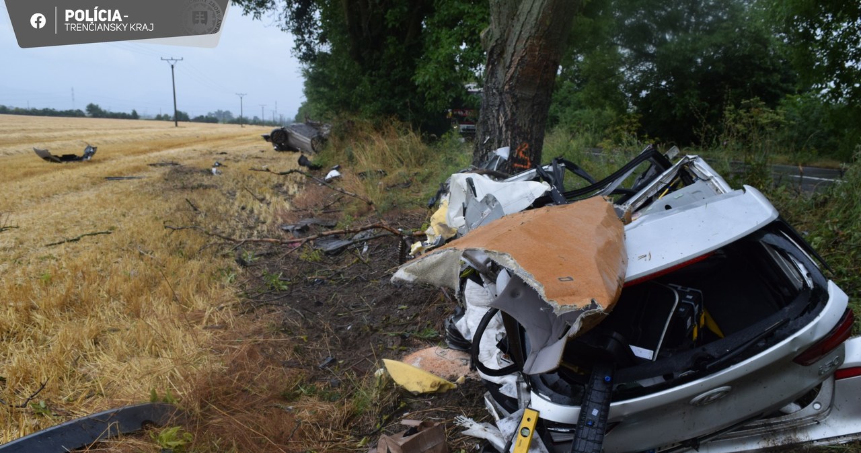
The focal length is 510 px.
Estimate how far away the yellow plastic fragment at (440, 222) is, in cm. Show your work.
Opposite edges: (445, 198), (445, 240)
True size ≈ 32.2 cm
Apparent size = 240 − 198 = 42 px
Distance = focal length × true size / apparent size = 510 × 32.2 / 42 = 391.0 cm
